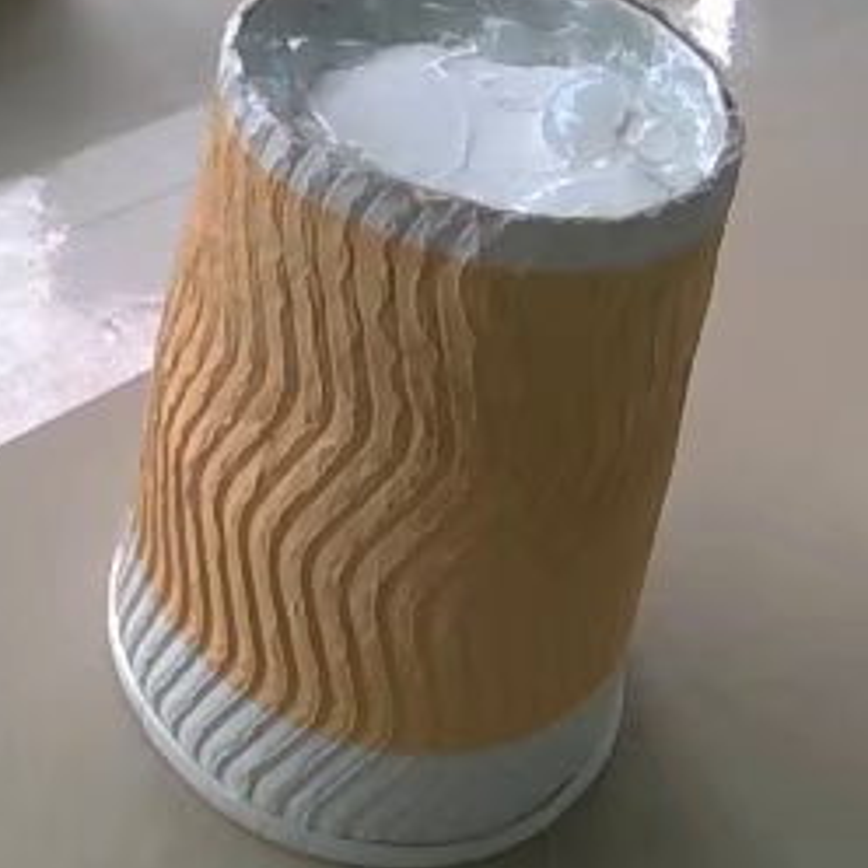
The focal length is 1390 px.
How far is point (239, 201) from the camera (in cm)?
12.9
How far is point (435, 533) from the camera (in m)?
0.134
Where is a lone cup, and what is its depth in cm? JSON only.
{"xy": [435, 407], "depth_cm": 12.6}
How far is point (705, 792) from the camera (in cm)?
17.1
